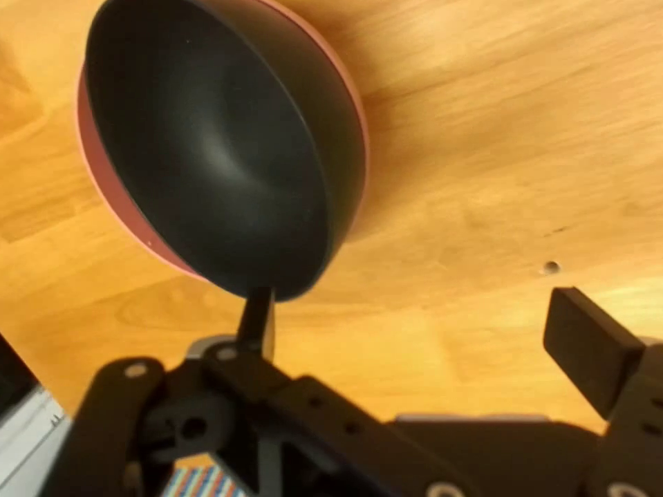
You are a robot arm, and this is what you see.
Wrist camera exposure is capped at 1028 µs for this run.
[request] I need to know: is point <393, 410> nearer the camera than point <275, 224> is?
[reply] No.
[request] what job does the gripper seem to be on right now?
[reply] It seems to be stacking or unstacking a black bowl and a pink one.
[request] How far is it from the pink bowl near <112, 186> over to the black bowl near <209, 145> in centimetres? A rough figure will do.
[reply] 7 centimeters.
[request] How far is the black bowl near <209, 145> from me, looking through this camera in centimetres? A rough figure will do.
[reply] 33 centimeters.
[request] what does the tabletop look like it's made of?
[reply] light-coloured wood
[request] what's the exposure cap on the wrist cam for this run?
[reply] 1028 µs
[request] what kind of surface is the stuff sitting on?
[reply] a wooden tabletop
